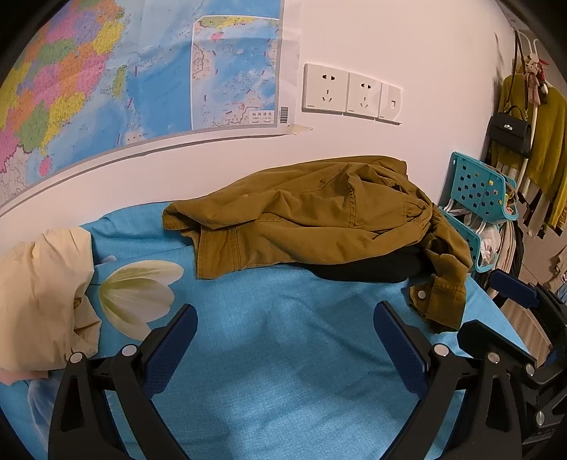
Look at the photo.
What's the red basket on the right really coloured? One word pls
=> Teal
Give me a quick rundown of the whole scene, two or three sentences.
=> An olive-brown garment lies crumpled on a bed with a blue sheet, with black gripper fingers in the foreground. A map and some white sockets are on the wall behind. On the right there's a teal basket, and clothes and a small black bag hang beside it.
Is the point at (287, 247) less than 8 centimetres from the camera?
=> Nope.
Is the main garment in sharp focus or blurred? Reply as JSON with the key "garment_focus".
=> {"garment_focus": "sharp"}
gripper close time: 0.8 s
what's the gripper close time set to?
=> 0.8 s
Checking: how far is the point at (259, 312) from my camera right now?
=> ~17.6 centimetres.
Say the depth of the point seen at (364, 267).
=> ~19.8 centimetres.
